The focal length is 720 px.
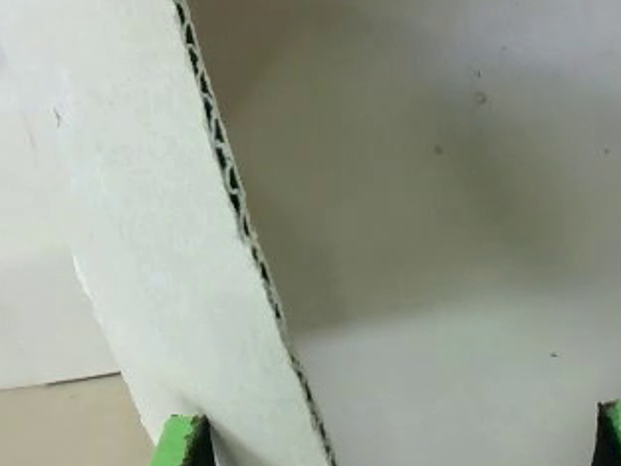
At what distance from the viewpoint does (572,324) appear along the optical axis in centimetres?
28.4

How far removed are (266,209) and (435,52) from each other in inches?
3.67

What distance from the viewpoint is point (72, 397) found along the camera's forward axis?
12.82 inches

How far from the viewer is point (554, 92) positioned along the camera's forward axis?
0.842 feet

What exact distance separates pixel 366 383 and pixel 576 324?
95 mm

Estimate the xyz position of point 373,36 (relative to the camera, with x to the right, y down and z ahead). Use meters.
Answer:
(0.023, -0.074, 0.265)

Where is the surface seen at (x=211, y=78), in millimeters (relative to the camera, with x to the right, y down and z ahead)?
(-40, -62, 283)

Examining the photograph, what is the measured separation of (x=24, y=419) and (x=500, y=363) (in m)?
0.219

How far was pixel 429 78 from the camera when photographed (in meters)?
0.265

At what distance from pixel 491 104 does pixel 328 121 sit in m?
0.063

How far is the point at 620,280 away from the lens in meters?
0.274

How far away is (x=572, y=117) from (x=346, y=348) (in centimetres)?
13.6

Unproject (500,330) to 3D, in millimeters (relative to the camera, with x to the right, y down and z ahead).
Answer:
(79, 41, 292)

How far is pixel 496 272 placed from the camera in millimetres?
284

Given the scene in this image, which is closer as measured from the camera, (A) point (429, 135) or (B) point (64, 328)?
(A) point (429, 135)

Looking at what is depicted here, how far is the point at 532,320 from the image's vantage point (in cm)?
28.7

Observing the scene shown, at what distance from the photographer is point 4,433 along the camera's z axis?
30.5 cm

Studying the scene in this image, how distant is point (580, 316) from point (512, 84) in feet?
0.329

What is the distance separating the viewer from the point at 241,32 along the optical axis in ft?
0.902

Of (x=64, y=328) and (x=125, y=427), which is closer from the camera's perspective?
(x=125, y=427)
